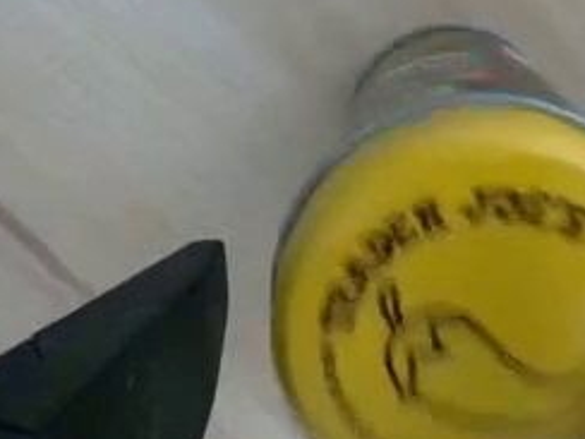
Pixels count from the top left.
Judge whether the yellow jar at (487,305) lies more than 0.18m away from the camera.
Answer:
no
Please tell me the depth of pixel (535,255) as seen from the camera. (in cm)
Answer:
about 8.0cm
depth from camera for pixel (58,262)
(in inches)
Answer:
about 15.1in
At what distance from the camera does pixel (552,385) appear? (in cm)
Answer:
about 8.4cm
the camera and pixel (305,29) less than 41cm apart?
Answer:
yes
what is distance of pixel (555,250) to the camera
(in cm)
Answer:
about 8.0cm
